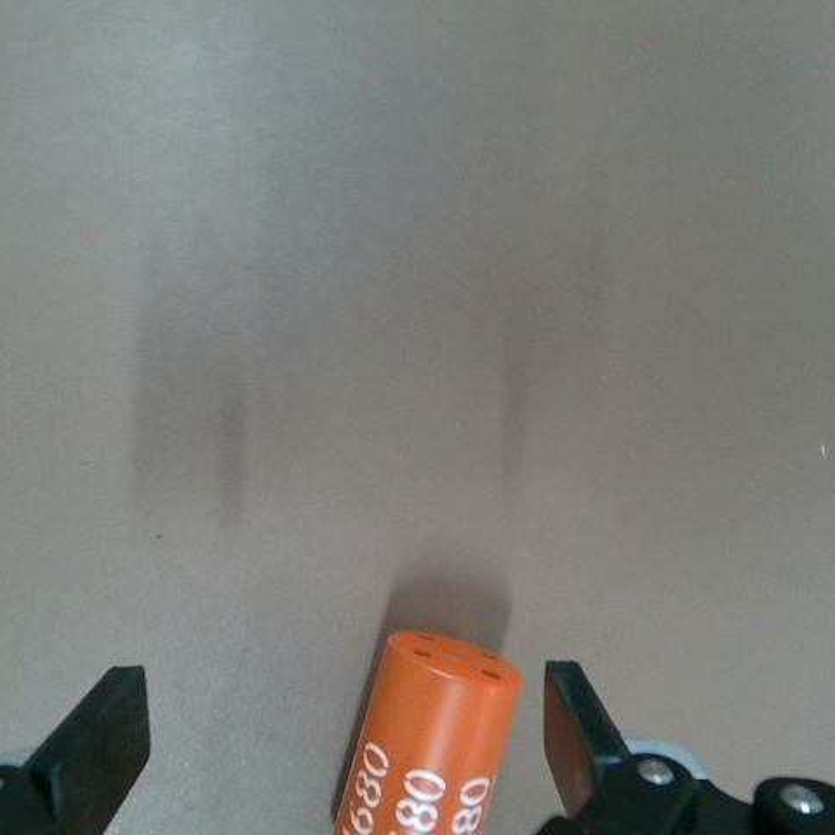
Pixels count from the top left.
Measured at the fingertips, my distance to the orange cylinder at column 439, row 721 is 5.2 cm.
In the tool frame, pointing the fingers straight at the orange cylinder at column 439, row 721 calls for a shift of 2.4 cm to the right and 3.0 cm down.
